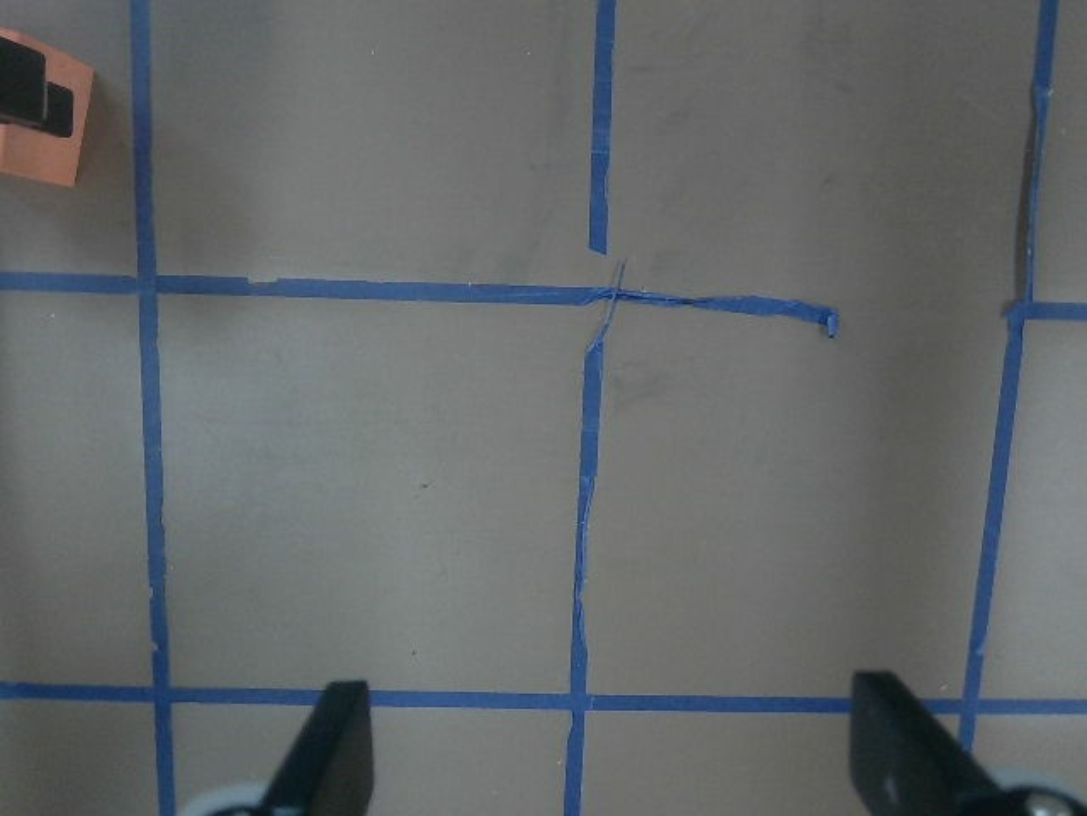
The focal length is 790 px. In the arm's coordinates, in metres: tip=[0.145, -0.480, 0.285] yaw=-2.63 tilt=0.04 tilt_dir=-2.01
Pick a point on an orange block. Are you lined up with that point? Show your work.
Orange block: pixel (31, 153)
Where the gripper would land: (556, 472)
Error right in the image ≈ -0.253 m
Error up in the image ≈ 0.172 m
Image right, in the arm's axes = (cos(yaw), sin(yaw)) = (cos(-2.63), sin(-2.63)) = (-0.872, -0.490)
Image up, in the arm's axes = (-sin(yaw), cos(yaw)) = (0.490, -0.872)
Move = error right × image right + error up × image up = -0.253 × (-0.872, -0.490) + 0.172 × (0.490, -0.872) = (0.305, -0.026) m
Target = tip + move = (0.145, -0.480) + (0.305, -0.026) = (0.450, -0.506) m
Length of the move = √(0.305² + (-0.026)²) = 0.306 m
Lined up (within 0.02 m)? 0.306 ≥ 0.02, so no
